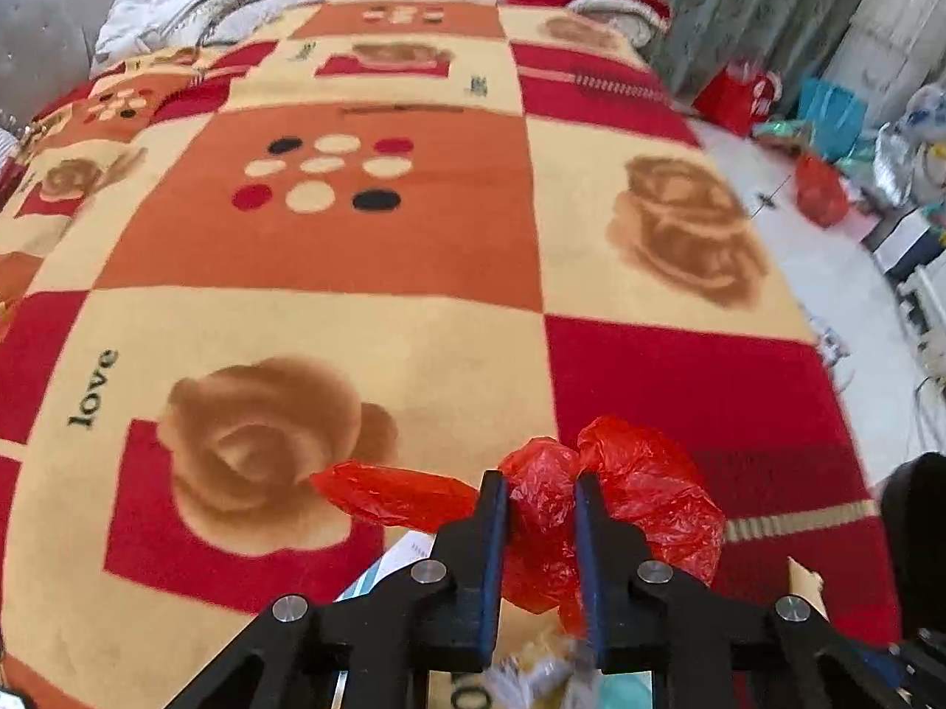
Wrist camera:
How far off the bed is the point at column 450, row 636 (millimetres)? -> 122
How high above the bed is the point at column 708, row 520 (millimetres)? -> 89
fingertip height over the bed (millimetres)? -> 76
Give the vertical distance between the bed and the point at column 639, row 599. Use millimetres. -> 124
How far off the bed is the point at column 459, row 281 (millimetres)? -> 0
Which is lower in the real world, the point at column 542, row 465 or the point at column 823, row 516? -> point at column 823, row 516
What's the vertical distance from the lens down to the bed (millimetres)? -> 203
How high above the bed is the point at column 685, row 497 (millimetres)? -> 89
